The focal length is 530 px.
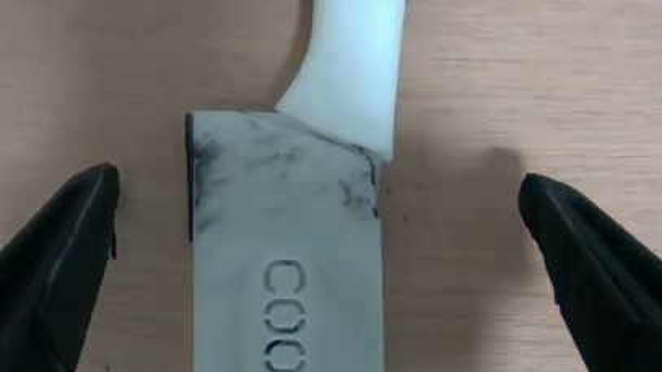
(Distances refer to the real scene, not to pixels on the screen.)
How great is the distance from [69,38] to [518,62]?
0.438 feet

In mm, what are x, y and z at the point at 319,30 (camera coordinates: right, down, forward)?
(-4, -42, 146)

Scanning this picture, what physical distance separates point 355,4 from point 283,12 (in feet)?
0.084

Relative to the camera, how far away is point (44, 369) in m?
0.081

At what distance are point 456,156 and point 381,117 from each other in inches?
1.20

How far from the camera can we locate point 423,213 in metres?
0.156

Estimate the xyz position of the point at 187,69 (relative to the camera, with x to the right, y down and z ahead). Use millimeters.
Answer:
(-42, -34, 153)

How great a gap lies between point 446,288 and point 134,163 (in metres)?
0.097

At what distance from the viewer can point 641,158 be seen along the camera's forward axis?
0.548 feet

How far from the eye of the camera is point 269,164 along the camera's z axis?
13.2 cm

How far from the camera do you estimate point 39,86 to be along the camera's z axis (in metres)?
0.149

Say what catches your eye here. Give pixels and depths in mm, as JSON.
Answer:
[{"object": "knife", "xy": [285, 283], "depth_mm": 129}]

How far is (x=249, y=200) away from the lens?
0.130 metres

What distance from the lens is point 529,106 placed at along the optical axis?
6.47 inches

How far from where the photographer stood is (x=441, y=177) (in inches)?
6.23
